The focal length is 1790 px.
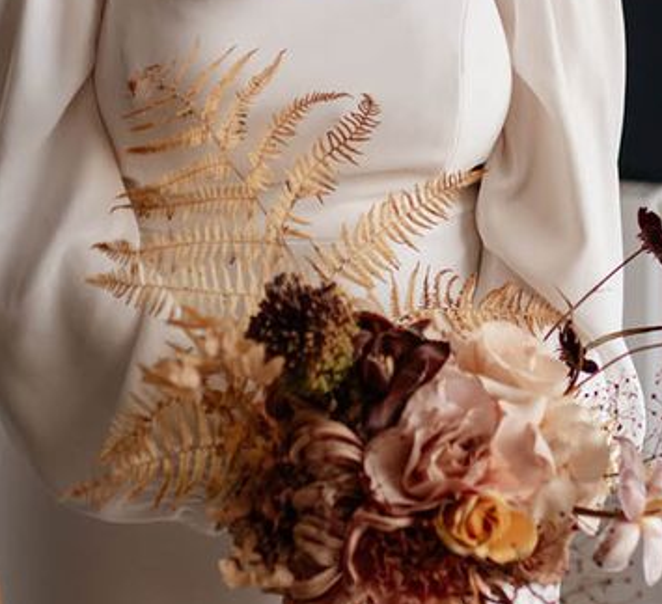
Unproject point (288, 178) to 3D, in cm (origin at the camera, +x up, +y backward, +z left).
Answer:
(9, -127, 3)

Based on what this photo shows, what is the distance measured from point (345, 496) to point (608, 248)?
486mm

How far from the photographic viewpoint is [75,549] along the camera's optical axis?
1.46 metres

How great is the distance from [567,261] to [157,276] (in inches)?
15.1

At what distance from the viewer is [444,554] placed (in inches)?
42.6

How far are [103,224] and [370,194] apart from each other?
22cm

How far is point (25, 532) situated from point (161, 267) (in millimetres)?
361

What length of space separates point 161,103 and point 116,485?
279mm

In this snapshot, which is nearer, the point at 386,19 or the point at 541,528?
the point at 541,528

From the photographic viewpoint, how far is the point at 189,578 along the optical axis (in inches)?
55.6

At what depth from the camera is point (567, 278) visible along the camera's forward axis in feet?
4.80

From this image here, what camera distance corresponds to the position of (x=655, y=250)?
1.14 metres

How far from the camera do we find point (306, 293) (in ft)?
3.54

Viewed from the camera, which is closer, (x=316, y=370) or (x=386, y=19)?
(x=316, y=370)

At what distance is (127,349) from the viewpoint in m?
1.32

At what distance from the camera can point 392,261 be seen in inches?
47.6

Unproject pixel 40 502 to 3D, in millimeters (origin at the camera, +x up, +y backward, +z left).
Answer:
(-163, -1494, 237)

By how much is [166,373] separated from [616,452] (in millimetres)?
297

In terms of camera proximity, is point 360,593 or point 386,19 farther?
point 386,19

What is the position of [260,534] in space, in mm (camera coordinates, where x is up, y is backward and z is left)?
(-141, -1103, 43)

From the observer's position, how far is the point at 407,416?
1.07m
